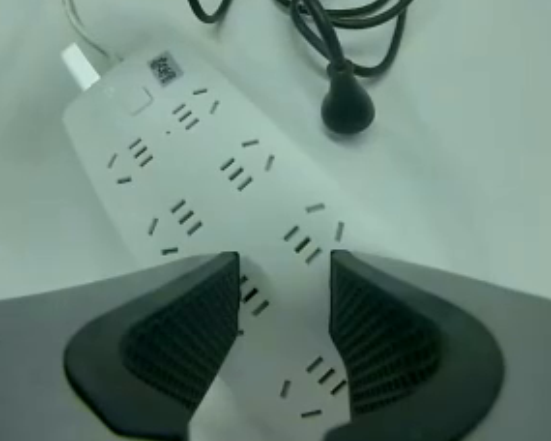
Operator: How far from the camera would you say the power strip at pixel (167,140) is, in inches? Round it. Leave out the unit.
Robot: 5
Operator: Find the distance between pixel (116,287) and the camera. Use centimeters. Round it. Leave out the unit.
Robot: 9
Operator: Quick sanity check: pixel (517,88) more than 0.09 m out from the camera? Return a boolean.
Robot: true
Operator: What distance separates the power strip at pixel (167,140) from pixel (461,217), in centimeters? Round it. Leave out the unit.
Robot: 16
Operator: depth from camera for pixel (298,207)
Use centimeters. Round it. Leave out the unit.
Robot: 13
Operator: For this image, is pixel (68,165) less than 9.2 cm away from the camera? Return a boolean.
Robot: false
